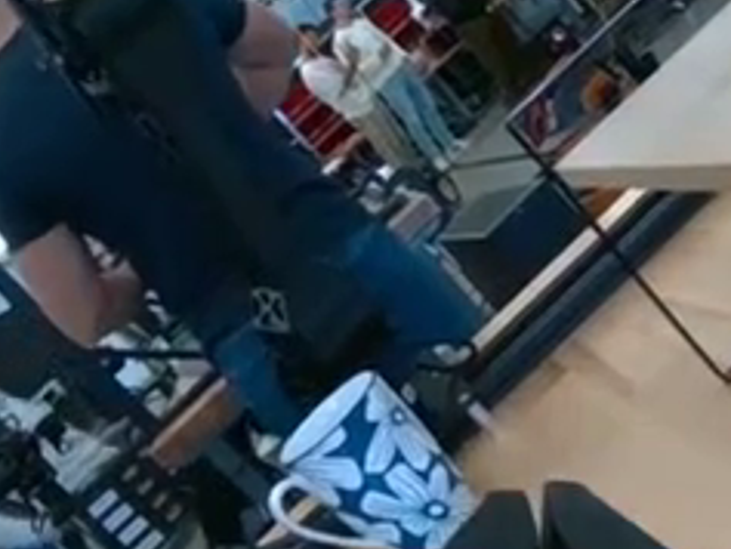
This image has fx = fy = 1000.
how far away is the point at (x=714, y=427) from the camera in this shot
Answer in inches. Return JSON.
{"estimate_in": 19.2}
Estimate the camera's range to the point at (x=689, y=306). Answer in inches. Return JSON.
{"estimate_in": 24.9}
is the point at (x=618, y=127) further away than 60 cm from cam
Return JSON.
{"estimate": false}
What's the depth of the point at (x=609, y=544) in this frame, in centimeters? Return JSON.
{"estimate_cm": 8.4}
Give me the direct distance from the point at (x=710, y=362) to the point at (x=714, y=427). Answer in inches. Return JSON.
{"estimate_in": 2.3}
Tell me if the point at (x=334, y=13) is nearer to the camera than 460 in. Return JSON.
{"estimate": true}
